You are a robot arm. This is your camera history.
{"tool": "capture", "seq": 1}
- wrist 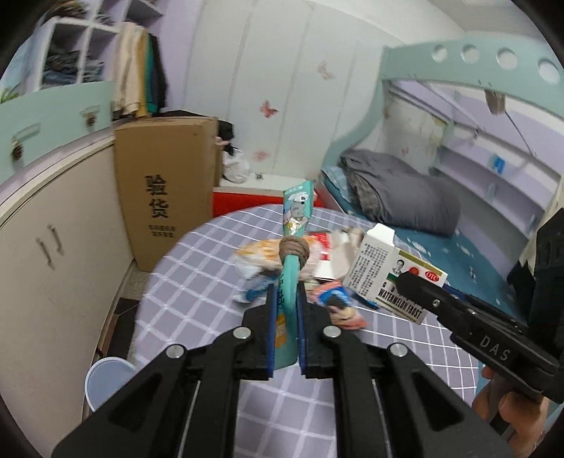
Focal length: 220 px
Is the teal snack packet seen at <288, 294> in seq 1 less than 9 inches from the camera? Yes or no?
Yes.

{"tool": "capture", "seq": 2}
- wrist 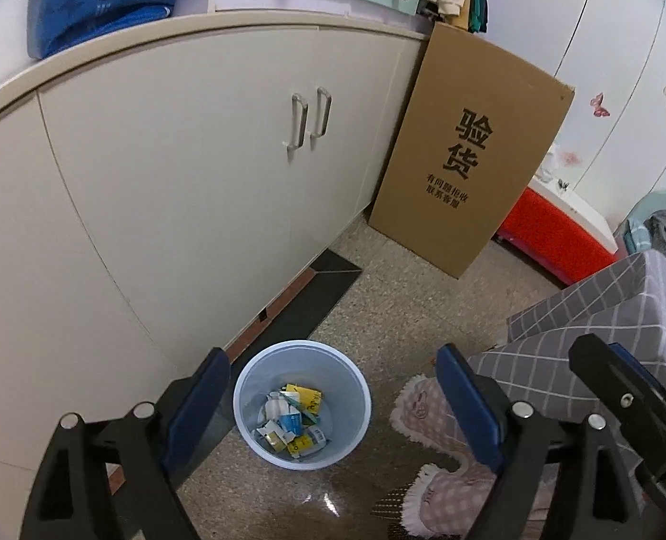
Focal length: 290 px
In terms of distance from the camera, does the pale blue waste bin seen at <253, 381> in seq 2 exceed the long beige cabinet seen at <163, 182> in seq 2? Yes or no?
Yes.

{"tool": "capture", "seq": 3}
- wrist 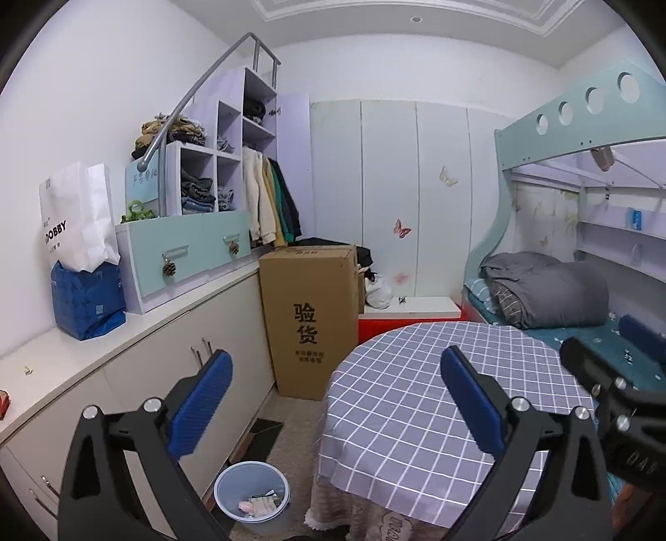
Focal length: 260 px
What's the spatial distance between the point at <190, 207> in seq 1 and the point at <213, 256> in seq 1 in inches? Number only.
27.3

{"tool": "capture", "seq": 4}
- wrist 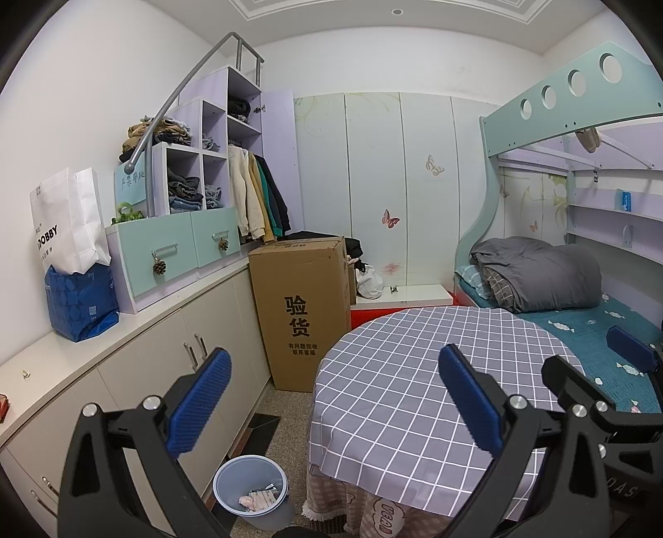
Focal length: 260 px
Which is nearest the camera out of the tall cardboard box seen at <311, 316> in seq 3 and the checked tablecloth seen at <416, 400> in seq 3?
checked tablecloth

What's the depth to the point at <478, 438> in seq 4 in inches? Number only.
2.5

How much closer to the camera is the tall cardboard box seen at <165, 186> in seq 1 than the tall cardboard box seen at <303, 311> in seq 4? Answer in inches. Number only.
15.0

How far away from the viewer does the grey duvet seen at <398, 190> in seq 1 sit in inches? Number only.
43.7

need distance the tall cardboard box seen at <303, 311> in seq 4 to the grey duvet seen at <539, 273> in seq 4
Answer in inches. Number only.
50.9

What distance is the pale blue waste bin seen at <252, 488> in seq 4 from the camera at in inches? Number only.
26.8

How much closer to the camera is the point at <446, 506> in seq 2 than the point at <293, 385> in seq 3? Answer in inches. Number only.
43.5

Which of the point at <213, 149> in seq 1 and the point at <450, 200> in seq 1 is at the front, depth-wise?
point at <213, 149> in seq 1

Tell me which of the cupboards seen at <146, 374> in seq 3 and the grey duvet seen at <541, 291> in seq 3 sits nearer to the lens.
cupboards

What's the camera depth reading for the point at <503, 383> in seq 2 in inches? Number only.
12.2

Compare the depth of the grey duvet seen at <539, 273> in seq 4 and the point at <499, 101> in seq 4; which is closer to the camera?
grey duvet seen at <539, 273> in seq 4

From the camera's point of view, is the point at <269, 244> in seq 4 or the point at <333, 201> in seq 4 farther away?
point at <333, 201> in seq 4

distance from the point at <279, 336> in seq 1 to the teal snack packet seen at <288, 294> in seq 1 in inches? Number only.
1.0

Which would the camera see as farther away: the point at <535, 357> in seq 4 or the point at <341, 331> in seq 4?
point at <341, 331> in seq 4

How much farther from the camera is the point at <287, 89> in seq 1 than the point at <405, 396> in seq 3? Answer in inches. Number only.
33.2

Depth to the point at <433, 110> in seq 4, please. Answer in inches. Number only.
57.4

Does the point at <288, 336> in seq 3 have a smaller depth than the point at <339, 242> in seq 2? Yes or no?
No.

